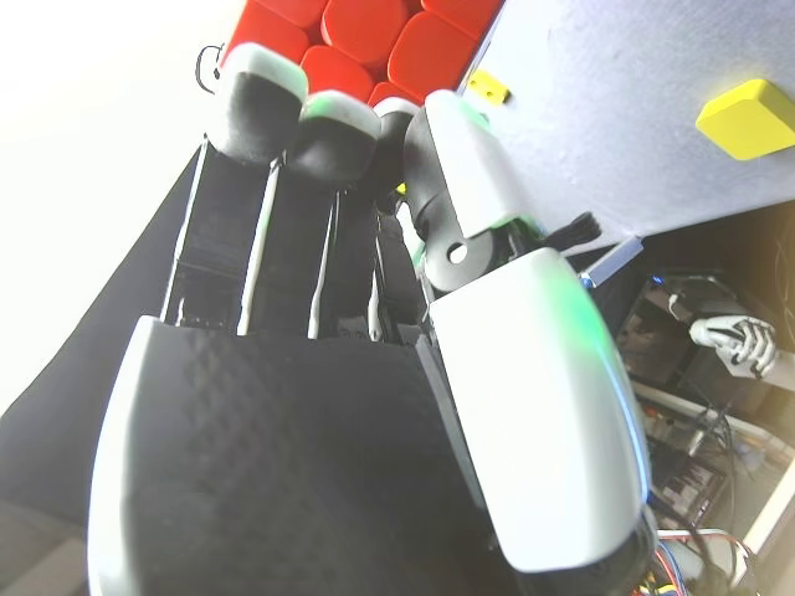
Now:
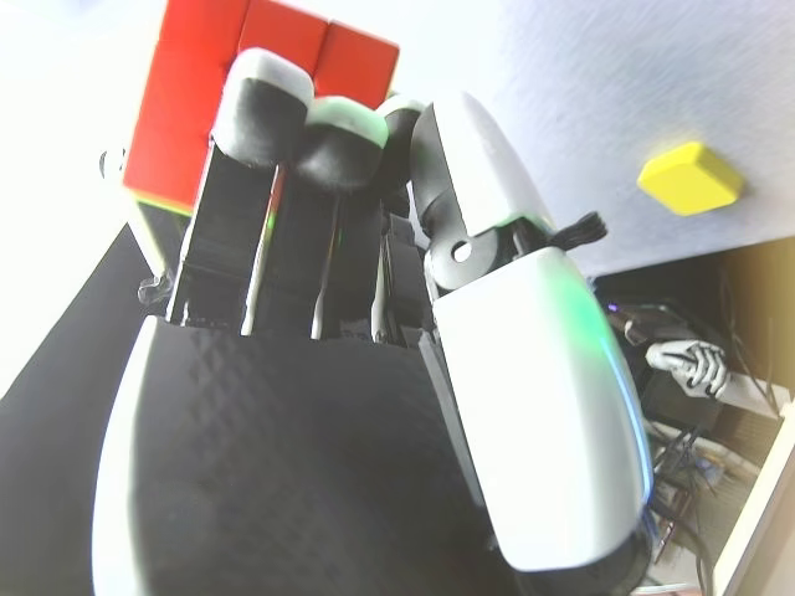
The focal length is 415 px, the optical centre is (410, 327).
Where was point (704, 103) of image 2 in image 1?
[773, 32]
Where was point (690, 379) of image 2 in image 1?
[735, 355]
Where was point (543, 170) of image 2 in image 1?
[595, 116]
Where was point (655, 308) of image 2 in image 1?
[703, 279]
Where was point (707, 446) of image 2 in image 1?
[748, 430]
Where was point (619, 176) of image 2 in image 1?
[675, 120]
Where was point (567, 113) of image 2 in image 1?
[624, 50]
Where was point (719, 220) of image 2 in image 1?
[780, 166]
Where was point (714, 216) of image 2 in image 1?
[775, 162]
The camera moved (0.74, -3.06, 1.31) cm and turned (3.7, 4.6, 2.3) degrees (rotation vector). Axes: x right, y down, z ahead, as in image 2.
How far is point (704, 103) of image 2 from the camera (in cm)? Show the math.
In image 1: (773, 32)
Lens distortion: too large to triangulate
Estimated depth ~ 25.9 cm
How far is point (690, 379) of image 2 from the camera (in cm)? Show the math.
In image 1: (735, 355)
Lens distortion: too large to triangulate
Estimated depth ~ 118.3 cm
